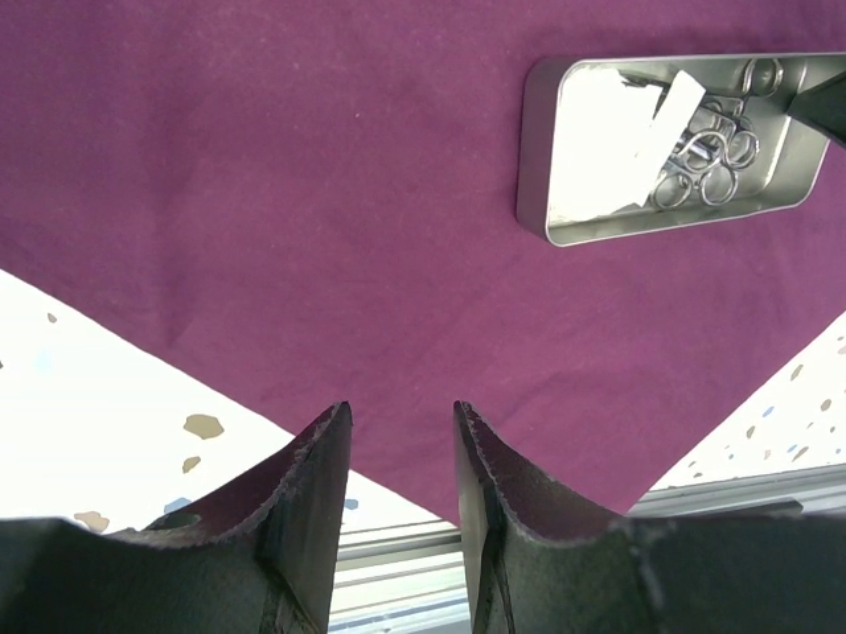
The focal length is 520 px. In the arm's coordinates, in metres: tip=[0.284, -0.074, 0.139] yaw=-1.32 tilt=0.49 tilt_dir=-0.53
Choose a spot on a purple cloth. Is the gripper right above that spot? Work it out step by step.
Purple cloth: pixel (262, 185)
Going straight down, the gripper lands at: (320, 255)
Gap right in the image ≈ -0.023 m
Gap up in the image ≈ 0.036 m
Image right, in the arm's axes = (cos(yaw), sin(yaw)) = (cos(-1.32), sin(-1.32)) = (0.248, -0.969)
Image up, in the arm's axes = (-sin(yaw), cos(yaw)) = (0.969, 0.248)
Move = gap right · image right + gap up · image up = -0.023 · (0.248, -0.969) + 0.036 · (0.969, 0.248) = (0.029, 0.031) m
New position = tip + move = (0.284, -0.074) + (0.029, 0.031) = (0.313, -0.043) m
Distance to move = √(0.029² + 0.031²) = 0.042 m
Lined up (within 0.02 m)? 0.042 ≥ 0.02, so no
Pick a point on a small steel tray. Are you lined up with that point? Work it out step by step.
Small steel tray: pixel (780, 181)
Going straight down, the gripper lands at: (320, 255)
Gap right in the image ≈ 0.305 m
Gap up in the image ≈ 0.014 m
Image right, in the arm's axes = (cos(yaw), sin(yaw)) = (cos(-1.32), sin(-1.32)) = (0.248, -0.969)
Image up, in the arm's axes = (-sin(yaw), cos(yaw)) = (0.969, 0.248)
Move = gap right · image right + gap up · image up = 0.305 · (0.248, -0.969) + 0.014 · (0.969, 0.248) = (0.089, -0.292) m
New position = tip + move = (0.284, -0.074) + (0.089, -0.292) = (0.373, -0.366) m
Distance to move = √(0.089² + (-0.292)²) = 0.305 m
Lined up (within 0.02 m)? 0.305 ≥ 0.02, so no
